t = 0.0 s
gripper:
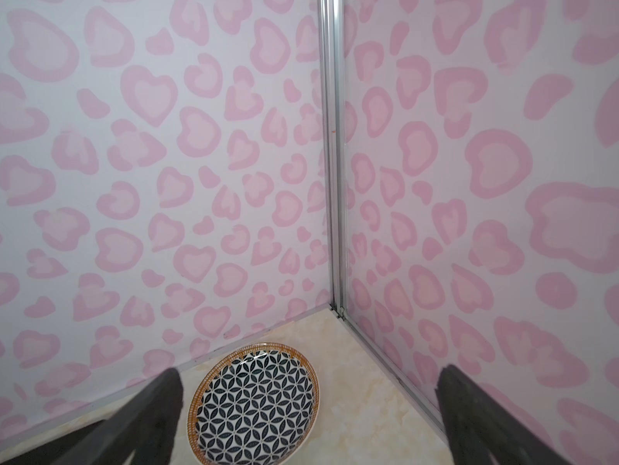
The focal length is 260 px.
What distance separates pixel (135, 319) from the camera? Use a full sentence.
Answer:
Pixel (135, 319) lies at roughly 0.467 m from the camera.
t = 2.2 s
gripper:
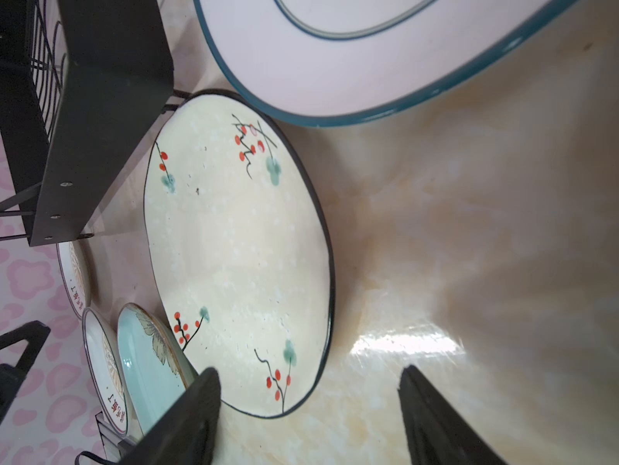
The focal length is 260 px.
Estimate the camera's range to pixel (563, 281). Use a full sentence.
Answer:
In camera coordinates, pixel (563, 281) has a depth of 0.087 m.
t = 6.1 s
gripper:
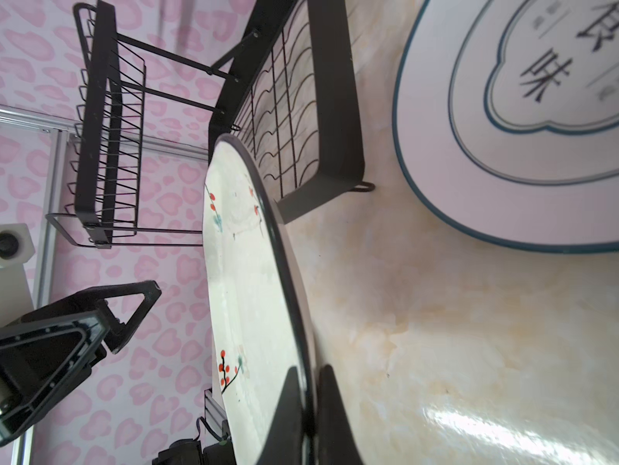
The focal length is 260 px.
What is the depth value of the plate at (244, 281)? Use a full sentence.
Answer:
The plate at (244, 281) lies at roughly 0.181 m from the camera.
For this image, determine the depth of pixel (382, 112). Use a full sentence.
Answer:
In camera coordinates, pixel (382, 112) has a depth of 0.255 m.
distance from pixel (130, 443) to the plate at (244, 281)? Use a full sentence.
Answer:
Measured point to point, pixel (130, 443) and the plate at (244, 281) are 0.823 m apart.
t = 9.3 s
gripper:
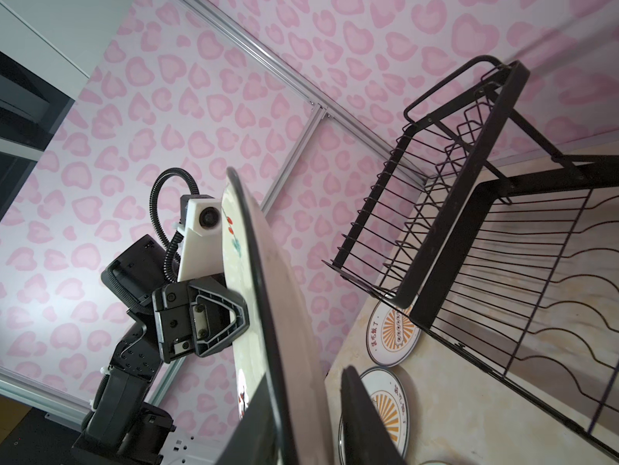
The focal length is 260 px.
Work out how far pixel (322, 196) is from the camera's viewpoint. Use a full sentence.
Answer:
The camera is separated from pixel (322, 196) by 0.823 m.
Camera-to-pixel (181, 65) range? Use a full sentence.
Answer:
Pixel (181, 65) has a depth from the camera of 0.714 m.
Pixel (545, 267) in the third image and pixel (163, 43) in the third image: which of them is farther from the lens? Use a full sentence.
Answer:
Comparing pixel (545, 267) in the third image with pixel (163, 43) in the third image, the object at greater depth is pixel (163, 43) in the third image.
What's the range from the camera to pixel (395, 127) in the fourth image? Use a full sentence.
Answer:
The distance from the camera to pixel (395, 127) in the fourth image comes out to 0.731 m.
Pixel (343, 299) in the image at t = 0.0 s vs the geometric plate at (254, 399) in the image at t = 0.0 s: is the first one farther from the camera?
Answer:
Yes
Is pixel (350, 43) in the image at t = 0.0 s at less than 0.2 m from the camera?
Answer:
No
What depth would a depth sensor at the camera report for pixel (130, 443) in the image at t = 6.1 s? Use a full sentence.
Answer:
The distance between the lens and pixel (130, 443) in the image at t = 6.1 s is 0.681 m.
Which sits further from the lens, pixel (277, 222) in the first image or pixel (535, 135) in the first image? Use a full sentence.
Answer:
Of pixel (535, 135) in the first image and pixel (277, 222) in the first image, the more distant from the viewpoint is pixel (277, 222) in the first image.
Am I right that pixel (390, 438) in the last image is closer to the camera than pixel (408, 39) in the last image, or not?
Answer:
Yes
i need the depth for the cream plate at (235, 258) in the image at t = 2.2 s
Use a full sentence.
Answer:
Relative to the camera, the cream plate at (235, 258) in the image at t = 2.2 s sits at a depth of 0.185 m.
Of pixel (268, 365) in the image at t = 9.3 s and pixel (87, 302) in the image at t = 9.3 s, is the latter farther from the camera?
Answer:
Yes
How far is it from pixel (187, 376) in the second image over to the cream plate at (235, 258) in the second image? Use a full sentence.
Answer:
The segment joining pixel (187, 376) in the second image and the cream plate at (235, 258) in the second image has a length of 0.132 m.
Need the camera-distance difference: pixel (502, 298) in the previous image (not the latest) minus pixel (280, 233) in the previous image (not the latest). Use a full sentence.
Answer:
The depth offset of pixel (502, 298) in the previous image (not the latest) relative to pixel (280, 233) in the previous image (not the latest) is 0.081 m.
